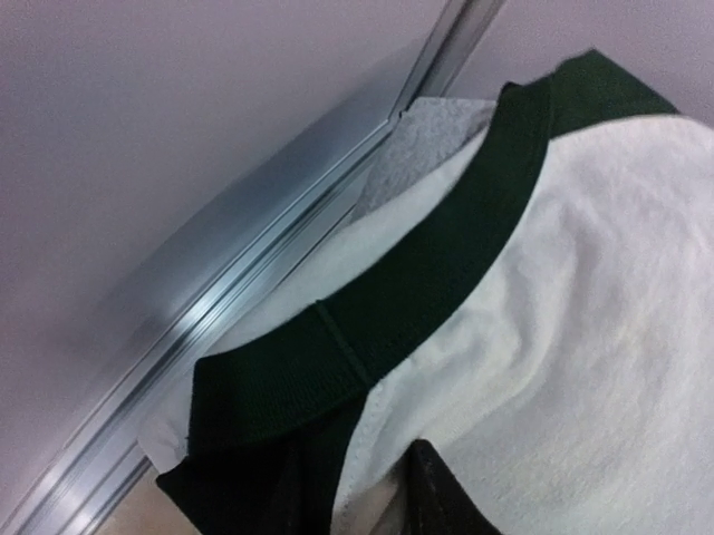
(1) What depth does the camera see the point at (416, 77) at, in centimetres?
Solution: Its depth is about 29.0cm.
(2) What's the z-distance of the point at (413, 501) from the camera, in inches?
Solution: I'd estimate 3.2in.
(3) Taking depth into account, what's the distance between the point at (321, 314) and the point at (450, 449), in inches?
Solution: I'd say 2.0in.
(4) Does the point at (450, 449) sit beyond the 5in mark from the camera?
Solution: Nope
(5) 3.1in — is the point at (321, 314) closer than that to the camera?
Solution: Nope
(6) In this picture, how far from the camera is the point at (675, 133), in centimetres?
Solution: Close to 11.7cm.
